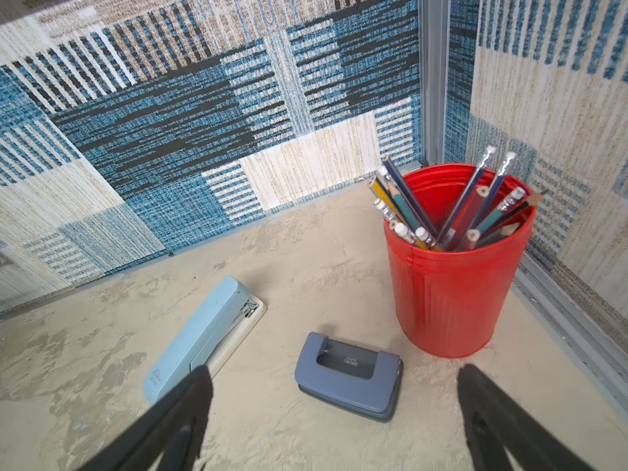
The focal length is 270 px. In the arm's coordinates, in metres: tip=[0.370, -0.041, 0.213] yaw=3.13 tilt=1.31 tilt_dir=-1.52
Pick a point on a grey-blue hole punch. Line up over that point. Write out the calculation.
Grey-blue hole punch: at (349, 375)
Spot straight below the gripper: below the picture
Offset right in the picture: about -0.031 m
Offset up in the picture: about 0.077 m
Picture right, in the arm's axes = (cos(yaw), sin(yaw)) = (cos(3.13), sin(3.13)) = (-1.000, 0.012)
Picture up, in the arm's axes = (-sin(yaw), cos(yaw)) = (-0.012, -1.000)
Move = offset right * picture right + offset up * picture up = -0.031 * (-1.000, 0.012) + 0.077 * (-0.012, -1.000) = (0.030, -0.077) m
New position = tip + move = (0.370, -0.041) + (0.030, -0.077) = (0.400, -0.118) m
Length of the move = sqrt(0.030^2 + (-0.077)^2) = 0.083 m
Lined up before moving (within 0.02 m)? 0.083 >= 0.02, so no
